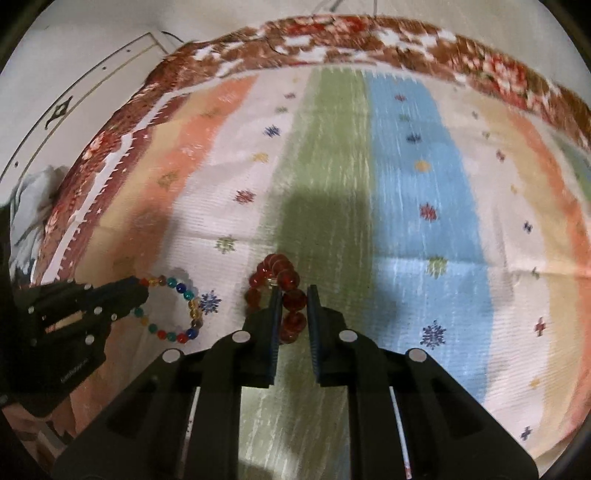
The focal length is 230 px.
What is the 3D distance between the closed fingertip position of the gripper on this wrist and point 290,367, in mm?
63

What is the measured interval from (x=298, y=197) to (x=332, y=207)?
0.036 m

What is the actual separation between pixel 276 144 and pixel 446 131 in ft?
0.795

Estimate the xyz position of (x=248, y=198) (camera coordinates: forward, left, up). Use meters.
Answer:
(0.232, 0.049, 0.042)

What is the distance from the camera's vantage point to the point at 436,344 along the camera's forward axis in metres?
0.137

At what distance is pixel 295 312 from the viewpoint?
0.407 ft

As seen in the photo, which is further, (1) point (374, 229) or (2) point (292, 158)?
(2) point (292, 158)

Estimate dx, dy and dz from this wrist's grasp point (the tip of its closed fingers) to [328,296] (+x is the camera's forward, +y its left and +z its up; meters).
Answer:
(0.043, -0.025, -0.008)

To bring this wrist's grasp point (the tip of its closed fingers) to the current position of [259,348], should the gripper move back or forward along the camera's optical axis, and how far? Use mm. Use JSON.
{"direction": "back", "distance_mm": 57}

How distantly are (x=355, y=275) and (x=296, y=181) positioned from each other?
0.118 meters

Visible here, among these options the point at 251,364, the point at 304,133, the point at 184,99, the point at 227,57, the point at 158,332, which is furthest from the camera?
the point at 227,57

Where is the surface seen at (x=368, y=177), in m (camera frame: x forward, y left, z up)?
(0.223, -0.076, 0.065)

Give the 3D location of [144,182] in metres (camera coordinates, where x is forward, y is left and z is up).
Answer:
(0.286, 0.231, 0.087)

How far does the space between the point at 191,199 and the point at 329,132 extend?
0.190 metres

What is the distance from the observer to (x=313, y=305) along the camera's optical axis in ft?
0.327

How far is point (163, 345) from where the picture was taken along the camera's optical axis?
167 millimetres

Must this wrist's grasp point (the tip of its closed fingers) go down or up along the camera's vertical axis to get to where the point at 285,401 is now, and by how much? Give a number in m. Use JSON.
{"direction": "down", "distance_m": 0.084}

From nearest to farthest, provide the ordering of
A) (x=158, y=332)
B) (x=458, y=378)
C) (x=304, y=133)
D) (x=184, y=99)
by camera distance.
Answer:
1. (x=458, y=378)
2. (x=158, y=332)
3. (x=304, y=133)
4. (x=184, y=99)

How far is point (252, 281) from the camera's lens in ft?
0.593

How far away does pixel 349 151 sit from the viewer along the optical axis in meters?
0.245

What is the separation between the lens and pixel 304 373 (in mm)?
147

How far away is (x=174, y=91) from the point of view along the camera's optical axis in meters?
0.468

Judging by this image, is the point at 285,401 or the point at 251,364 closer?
the point at 251,364

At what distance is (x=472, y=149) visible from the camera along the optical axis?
221 mm

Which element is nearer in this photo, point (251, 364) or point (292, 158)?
point (251, 364)

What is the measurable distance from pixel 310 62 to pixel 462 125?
1.146ft

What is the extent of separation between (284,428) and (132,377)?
15.6cm
